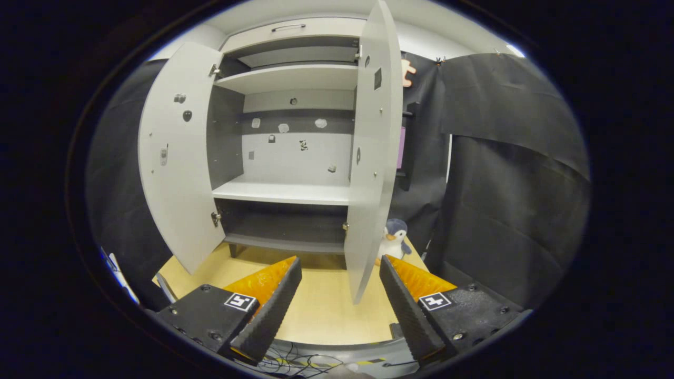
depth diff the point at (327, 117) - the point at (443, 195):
-409 millimeters
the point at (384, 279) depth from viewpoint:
127 millimeters
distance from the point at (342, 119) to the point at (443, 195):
946 millimeters
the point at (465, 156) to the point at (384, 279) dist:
979 millimeters
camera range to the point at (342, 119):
680 millimeters
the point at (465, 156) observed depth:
738 millimeters
